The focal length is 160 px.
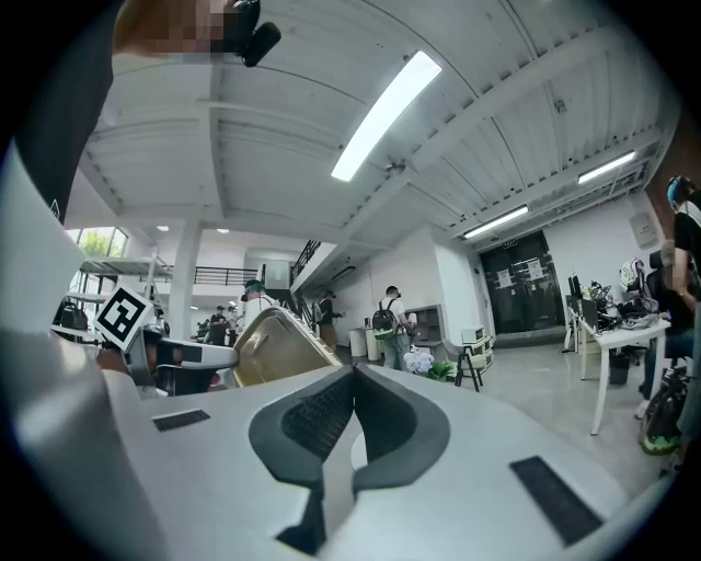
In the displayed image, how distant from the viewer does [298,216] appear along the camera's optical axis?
9.014 feet

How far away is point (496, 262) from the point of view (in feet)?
13.26

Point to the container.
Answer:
[275, 345]

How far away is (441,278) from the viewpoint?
279.5cm

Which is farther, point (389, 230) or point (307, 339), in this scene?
point (389, 230)

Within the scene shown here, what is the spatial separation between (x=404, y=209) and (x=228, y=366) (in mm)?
3153

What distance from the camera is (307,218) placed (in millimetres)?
2850

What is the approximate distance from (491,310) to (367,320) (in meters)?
3.78

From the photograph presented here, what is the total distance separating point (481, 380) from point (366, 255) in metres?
3.93

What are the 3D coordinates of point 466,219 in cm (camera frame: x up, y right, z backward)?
(137.3, 248.5, -307.8)

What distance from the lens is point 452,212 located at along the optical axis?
9.299 ft

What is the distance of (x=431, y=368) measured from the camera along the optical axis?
0.66 meters

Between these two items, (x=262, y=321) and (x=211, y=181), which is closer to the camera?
(x=262, y=321)

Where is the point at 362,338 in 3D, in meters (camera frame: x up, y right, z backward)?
(-1.506, 0.263, -4.345)

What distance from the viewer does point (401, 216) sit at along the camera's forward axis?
297.3 cm

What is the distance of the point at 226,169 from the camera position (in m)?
1.54

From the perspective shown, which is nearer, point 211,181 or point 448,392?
point 448,392

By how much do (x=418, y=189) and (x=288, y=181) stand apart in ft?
6.30
